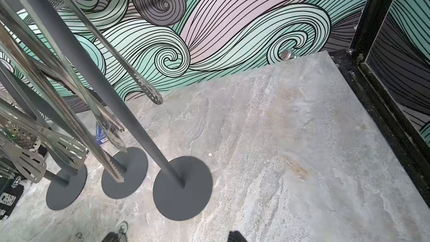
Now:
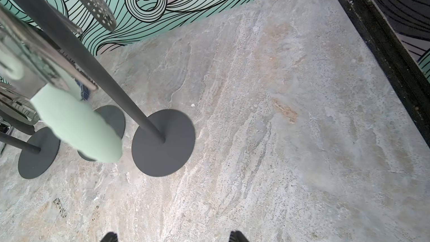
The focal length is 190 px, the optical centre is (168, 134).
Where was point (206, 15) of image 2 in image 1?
[223, 74]
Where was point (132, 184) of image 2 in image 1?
[151, 226]
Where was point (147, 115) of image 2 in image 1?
[169, 159]
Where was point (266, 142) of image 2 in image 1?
[278, 196]
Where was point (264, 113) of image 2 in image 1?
[277, 168]
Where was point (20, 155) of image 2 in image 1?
[49, 186]
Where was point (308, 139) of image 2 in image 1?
[318, 198]
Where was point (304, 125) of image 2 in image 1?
[314, 184]
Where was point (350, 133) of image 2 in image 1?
[358, 196]
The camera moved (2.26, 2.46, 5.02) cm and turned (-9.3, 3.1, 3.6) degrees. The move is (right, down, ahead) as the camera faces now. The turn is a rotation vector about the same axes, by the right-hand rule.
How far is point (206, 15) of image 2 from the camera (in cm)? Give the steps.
In image 1: (223, 74)
Lens distortion: small, but non-square pixels can throw off triangulation
Depth ≈ 52.1 cm
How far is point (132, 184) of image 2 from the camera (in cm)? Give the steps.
In image 1: (151, 226)
Lens distortion: small, but non-square pixels can throw off triangulation
Depth ≈ 37.7 cm
